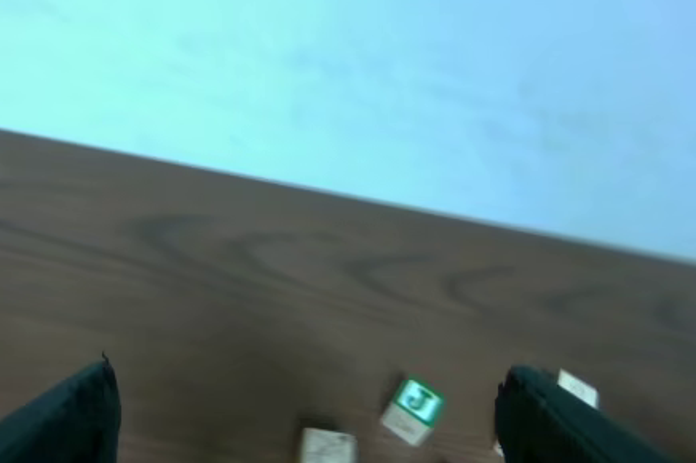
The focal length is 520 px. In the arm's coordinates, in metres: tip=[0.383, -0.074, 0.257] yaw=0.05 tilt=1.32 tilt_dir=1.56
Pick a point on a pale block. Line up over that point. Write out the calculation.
Pale block: at (323, 455)
Spot straight below the gripper: below the image
Error right in the image: about 0.067 m
Error up in the image: about 0.095 m
Image right, in the arm's axes = (cos(yaw), sin(yaw)) = (cos(0.05), sin(0.05)) = (0.999, 0.050)
Image up, in the arm's axes = (-sin(yaw), cos(yaw)) = (-0.050, 0.999)
Move = error right * image right + error up * image up = 0.067 * (0.999, 0.050) + 0.095 * (-0.050, 0.999) = (0.062, 0.098) m
Goal = tip + move = (0.383, -0.074) + (0.062, 0.098) = (0.445, 0.024) m
Length of the move = sqrt(0.062^2 + 0.098^2) = 0.116 m
Already lined up (within 0.02 m)? 0.116 >= 0.02, so no
